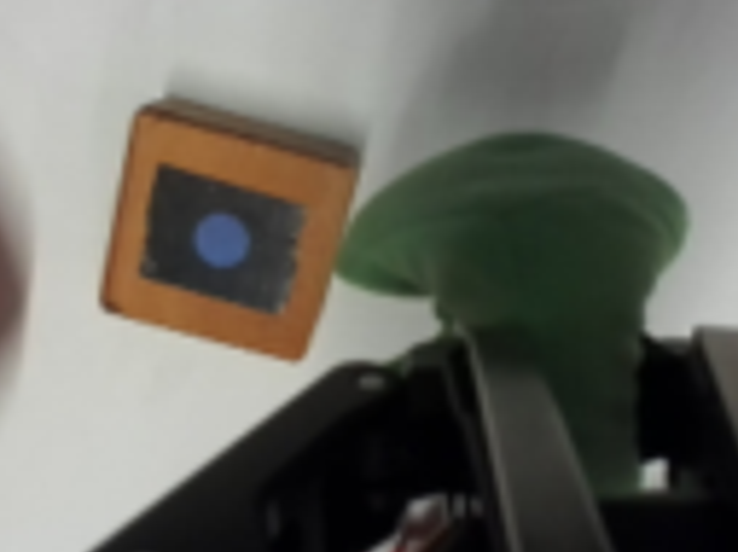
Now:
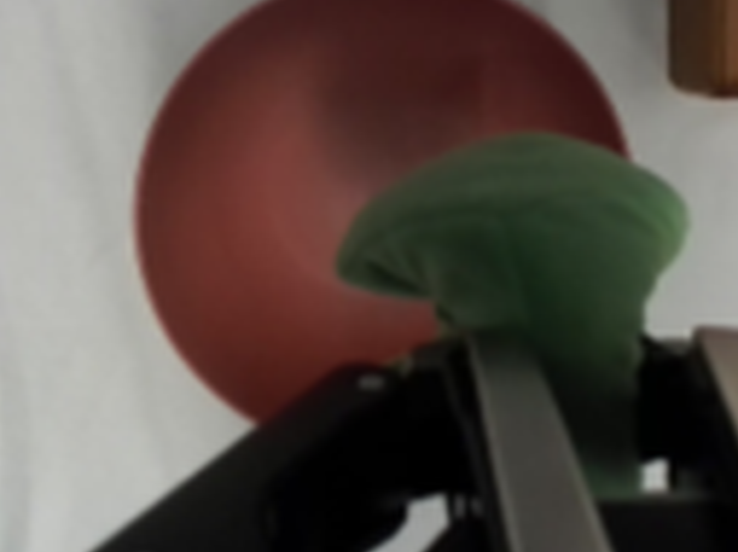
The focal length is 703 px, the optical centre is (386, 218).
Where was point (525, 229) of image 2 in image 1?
moved
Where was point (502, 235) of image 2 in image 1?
moved
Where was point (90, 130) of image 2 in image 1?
out of view
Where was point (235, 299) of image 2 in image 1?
out of view
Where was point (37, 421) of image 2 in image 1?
out of view
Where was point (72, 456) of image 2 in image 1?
out of view
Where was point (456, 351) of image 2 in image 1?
on the gripper
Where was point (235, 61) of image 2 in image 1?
out of view
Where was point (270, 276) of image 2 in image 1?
out of view
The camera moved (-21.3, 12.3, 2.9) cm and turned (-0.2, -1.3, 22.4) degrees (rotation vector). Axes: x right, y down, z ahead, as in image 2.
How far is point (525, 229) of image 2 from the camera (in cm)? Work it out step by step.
Same point in image 1: it moved, so can't triangulate
Depth ~ 13.1 cm
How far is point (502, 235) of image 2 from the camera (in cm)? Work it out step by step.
Same point in image 1: it moved, so can't triangulate
Depth ~ 13.1 cm
